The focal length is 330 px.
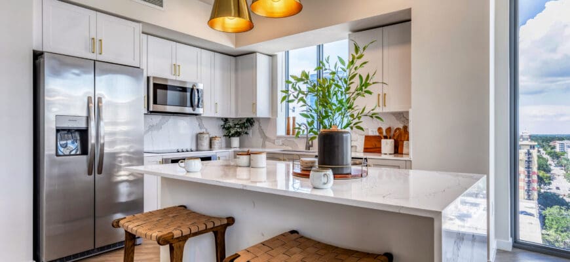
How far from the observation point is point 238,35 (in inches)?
174

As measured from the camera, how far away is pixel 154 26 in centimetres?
352

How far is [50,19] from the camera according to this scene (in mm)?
2781

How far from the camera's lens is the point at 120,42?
127 inches

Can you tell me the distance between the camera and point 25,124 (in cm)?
262

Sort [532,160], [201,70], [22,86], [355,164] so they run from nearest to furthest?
[355,164], [22,86], [532,160], [201,70]

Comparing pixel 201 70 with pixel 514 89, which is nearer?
pixel 514 89

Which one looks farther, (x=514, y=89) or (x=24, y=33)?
(x=514, y=89)

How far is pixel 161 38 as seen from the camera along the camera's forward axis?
3912mm

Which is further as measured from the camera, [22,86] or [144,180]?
[144,180]

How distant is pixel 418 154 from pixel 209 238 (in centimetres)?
193

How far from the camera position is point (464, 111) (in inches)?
107

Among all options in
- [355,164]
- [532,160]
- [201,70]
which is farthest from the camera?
[201,70]

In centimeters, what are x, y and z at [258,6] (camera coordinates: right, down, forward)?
(-17, -78, 210)

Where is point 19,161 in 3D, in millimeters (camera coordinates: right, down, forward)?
(-2065, 237, 2600)

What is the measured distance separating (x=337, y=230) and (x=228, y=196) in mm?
698

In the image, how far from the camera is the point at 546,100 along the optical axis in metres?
3.03

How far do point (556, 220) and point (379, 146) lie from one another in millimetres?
1719

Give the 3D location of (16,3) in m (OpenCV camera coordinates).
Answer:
(-2.08, -0.98, 2.58)

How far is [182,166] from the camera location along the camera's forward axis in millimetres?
1937

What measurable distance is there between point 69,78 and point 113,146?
26.9 inches

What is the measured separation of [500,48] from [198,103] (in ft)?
11.0

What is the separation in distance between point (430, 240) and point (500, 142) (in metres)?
2.48
